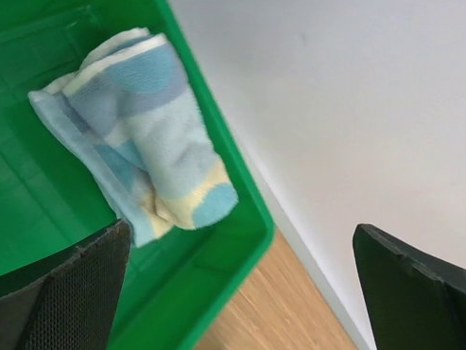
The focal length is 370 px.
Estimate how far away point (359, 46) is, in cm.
25.7
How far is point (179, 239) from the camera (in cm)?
31.4
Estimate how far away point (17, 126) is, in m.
0.228
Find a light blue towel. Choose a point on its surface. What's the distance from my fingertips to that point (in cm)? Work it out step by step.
Where the fingertips would meet: pixel (245, 230), depth ≈ 14.9 cm
Light blue towel: pixel (126, 113), depth ≈ 22.2 cm
Forward = object depth - fingertip depth = 22.2 - 14.9 = 7.3 cm
Right of the fingertips ≈ -7.3 cm
Down from the fingertips ≈ -6.0 cm
Straight-line distance = √(forward² + right² + down²) = √(7.3² + (-7.3)² + (-6.0)²) = 11.9 cm
